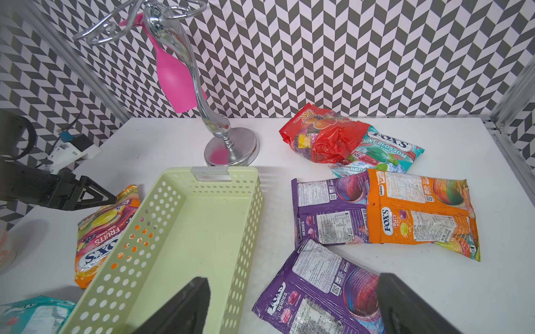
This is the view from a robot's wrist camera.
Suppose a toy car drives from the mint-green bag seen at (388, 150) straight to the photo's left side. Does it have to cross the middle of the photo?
Yes
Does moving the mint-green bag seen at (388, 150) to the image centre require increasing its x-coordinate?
No
